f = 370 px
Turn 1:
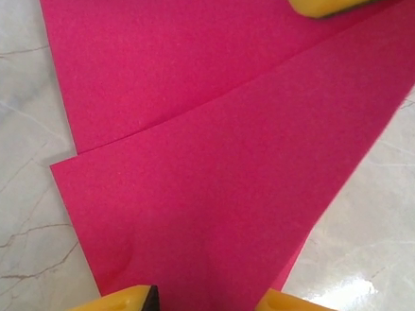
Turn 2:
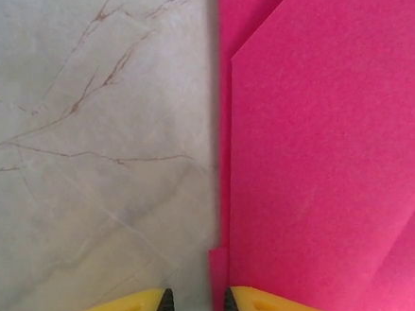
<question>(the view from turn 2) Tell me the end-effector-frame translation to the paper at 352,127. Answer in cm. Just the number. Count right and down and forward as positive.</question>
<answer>(3.6, -4.2, 1.4)</answer>
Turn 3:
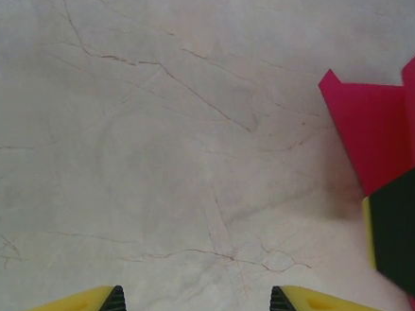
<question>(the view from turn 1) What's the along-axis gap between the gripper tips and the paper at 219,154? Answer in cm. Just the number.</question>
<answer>1.6</answer>
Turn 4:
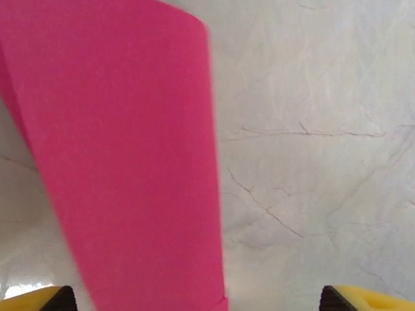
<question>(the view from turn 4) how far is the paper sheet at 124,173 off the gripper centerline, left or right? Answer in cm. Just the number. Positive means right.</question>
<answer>-2.4</answer>
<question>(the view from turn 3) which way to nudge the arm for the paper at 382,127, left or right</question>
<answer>right</answer>
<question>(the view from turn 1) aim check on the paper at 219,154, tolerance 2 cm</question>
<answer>no</answer>
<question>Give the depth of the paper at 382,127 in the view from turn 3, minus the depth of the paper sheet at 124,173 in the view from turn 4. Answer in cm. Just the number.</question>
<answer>11.8</answer>
